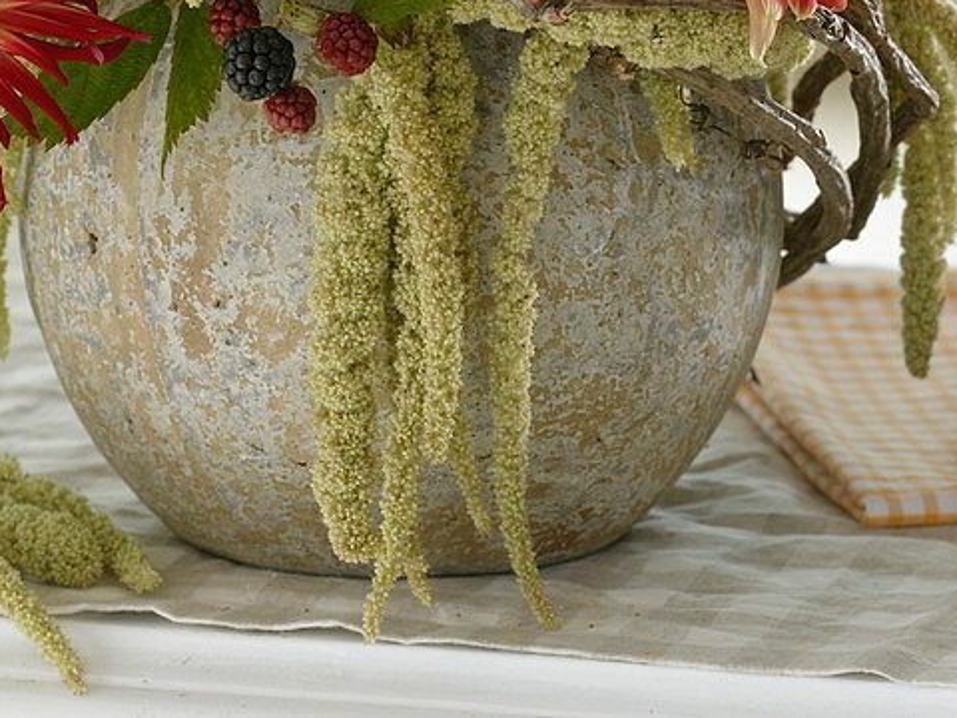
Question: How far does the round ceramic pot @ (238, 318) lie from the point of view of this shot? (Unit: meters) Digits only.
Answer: 1.169

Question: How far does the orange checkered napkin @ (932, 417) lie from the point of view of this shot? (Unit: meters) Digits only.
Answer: 1.368

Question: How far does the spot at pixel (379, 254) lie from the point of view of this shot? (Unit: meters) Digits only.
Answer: 1.138

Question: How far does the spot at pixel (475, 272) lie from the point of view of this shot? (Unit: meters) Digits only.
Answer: 1.150

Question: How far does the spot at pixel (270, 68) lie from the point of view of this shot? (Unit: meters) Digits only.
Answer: 1.126

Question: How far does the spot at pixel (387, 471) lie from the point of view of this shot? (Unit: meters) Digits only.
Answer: 1.143

